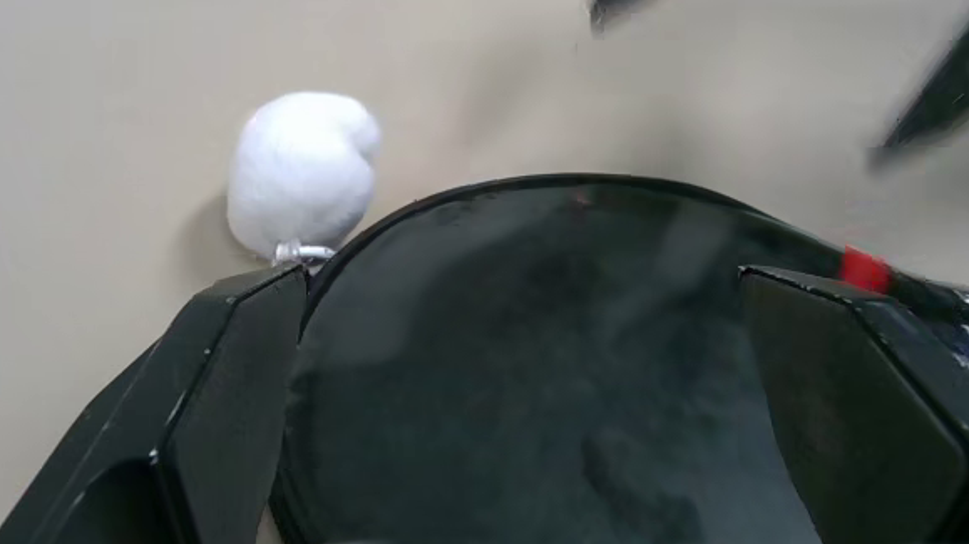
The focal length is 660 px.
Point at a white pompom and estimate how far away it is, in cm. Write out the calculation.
Pixel: (300, 181)
Edges: (292, 251), (313, 93)
Span in the image = √((313 - 292)² + (251 - 93)²) = 159 px
Real span ≈ 5.3 cm
Depth = focal length × real span / span in the image = 660 × 5.3 / 159 = 22.0 cm
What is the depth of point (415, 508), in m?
0.159
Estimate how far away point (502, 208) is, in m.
0.234
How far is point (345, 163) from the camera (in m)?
0.212
